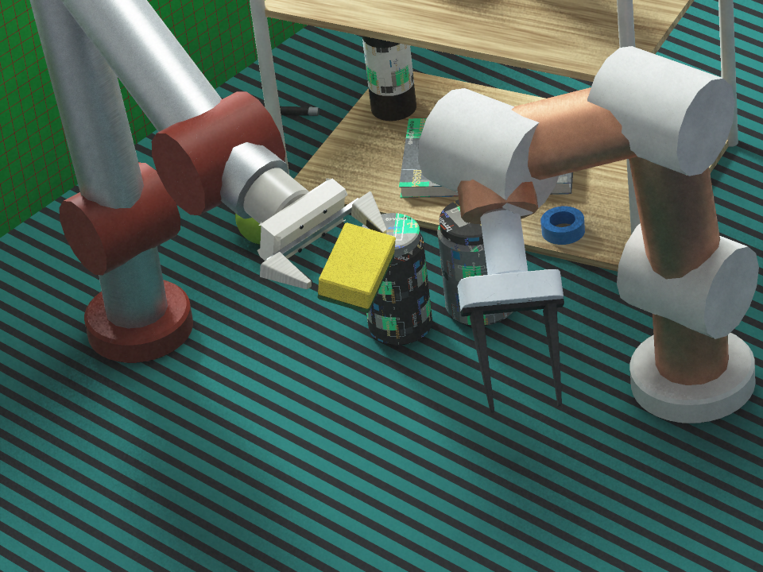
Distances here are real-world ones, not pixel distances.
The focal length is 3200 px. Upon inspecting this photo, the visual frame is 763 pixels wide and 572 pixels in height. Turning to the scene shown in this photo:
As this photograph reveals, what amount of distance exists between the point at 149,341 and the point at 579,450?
0.548 m

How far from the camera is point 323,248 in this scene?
13.079 ft

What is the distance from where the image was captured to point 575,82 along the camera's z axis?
4.216 meters

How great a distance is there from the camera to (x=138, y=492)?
3659 mm

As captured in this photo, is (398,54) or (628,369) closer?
(628,369)

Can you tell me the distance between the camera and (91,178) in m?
3.715

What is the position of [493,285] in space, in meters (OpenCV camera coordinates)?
(0.120, 0.000, 3.432)

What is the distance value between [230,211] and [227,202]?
0.670 metres

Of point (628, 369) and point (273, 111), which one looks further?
point (273, 111)

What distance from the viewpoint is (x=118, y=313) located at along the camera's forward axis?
383.3cm

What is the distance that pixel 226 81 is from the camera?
14.097 feet

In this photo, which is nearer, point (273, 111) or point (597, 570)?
point (597, 570)

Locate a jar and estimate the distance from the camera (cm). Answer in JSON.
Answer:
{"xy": [402, 287], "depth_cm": 376.2}

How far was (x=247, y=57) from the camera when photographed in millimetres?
4449

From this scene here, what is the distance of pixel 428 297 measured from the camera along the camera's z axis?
3809 millimetres

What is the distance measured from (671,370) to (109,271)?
2.201 feet

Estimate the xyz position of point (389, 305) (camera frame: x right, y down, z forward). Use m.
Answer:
(0.010, 0.023, 3.778)

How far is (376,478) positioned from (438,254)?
16.31 inches
